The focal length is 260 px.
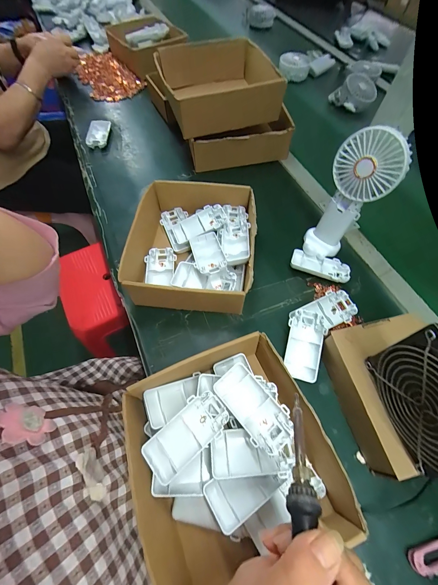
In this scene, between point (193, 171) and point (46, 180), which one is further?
point (46, 180)

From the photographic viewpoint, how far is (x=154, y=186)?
0.438 meters

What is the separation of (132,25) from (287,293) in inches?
38.93

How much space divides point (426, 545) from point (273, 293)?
33.2cm

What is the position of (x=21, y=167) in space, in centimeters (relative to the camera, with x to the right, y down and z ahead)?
(-59.1, -37.4, 76.4)

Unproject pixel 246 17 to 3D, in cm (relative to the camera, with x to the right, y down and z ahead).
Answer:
(9.7, -97.3, 90.3)

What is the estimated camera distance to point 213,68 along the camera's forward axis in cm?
56.9

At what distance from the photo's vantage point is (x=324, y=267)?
1.438 feet

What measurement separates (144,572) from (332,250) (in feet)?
1.494

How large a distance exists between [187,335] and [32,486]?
230 millimetres

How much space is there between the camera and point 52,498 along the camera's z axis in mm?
187

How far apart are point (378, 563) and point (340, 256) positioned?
0.386 metres

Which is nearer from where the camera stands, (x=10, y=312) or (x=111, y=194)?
(x=10, y=312)

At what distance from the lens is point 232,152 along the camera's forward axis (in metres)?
0.514

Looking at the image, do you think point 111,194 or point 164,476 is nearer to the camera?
point 164,476

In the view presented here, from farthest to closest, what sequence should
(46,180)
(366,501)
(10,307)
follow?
(46,180) → (366,501) → (10,307)

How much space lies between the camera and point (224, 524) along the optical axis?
0.240 meters

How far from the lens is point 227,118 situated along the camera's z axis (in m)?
0.508

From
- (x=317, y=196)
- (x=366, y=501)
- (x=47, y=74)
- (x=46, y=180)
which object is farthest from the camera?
(x=46, y=180)

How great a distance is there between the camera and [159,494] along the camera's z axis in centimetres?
26.4

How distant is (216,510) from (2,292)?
0.288 meters

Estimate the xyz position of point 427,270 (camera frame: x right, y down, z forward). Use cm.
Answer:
(60.0, -6.4, 73.5)

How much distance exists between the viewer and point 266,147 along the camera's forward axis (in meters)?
0.524
